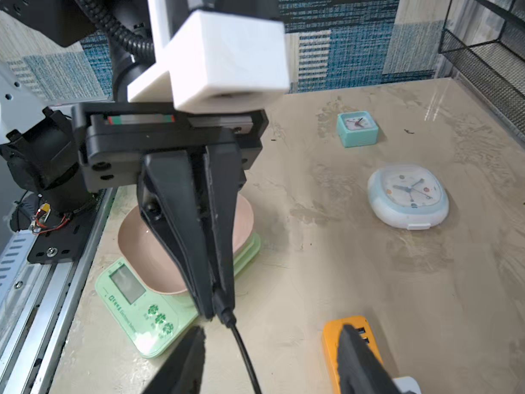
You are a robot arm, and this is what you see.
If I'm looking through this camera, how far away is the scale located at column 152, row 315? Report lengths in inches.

13.0 inches.

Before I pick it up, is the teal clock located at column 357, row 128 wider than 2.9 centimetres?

Yes.

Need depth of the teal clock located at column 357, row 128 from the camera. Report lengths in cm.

52.1 centimetres.

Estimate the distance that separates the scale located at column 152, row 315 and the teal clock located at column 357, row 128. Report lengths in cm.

41.9 centimetres.

